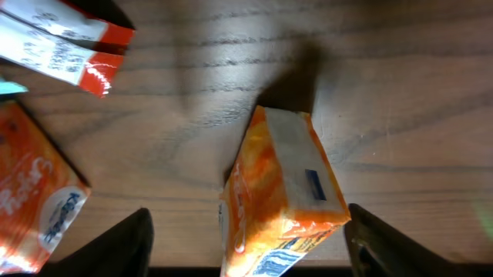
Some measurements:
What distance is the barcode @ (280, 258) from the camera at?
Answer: 4 inches
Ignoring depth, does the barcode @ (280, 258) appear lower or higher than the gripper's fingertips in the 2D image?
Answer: lower
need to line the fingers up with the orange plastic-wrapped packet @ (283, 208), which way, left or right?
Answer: right
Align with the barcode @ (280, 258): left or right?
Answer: right
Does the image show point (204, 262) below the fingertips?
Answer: yes
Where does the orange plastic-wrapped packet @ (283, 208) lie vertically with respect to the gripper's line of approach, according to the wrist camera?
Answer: up by 1 inch
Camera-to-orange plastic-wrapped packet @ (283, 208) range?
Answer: 3 inches
